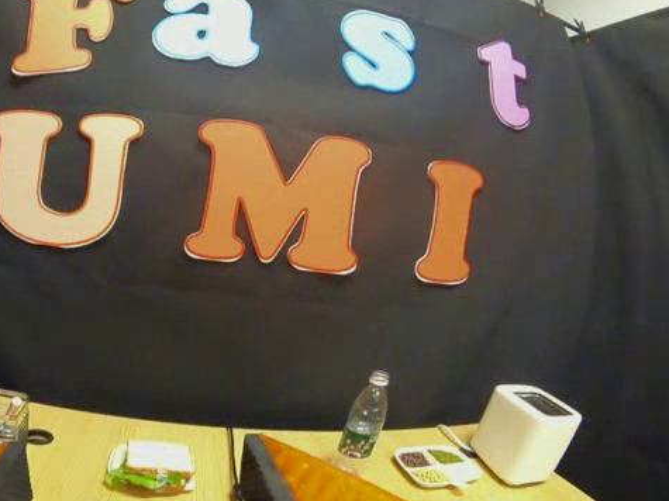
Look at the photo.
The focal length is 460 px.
> Estimate the distance between the camera and the spot at pixel <135, 121>. No need to be exact.
I'd say 76 cm.
> Depth estimate for the spot at pixel <85, 341>, please. No need to be exact.
74 cm from the camera.
> What's the depth of the spot at pixel <465, 275> in this frame? No need to be exact.
100 cm from the camera.
> closer one? the spot at pixel <486, 89> / the spot at pixel <157, 344>
the spot at pixel <157, 344>
> If I'm looking through this camera, how far away is the spot at pixel <96, 241>? No need to be exact.
74 cm or so.
> what depth is the spot at pixel <272, 310> at
No need to be exact.
Roughly 85 cm.
> Measure the spot at pixel <465, 275> to the spot at pixel <157, 344>, straight line. No need to be exact.
Roughly 68 cm.
> The spot at pixel <272, 310> to the spot at pixel <135, 121>, how far? No need to be exact.
approx 49 cm
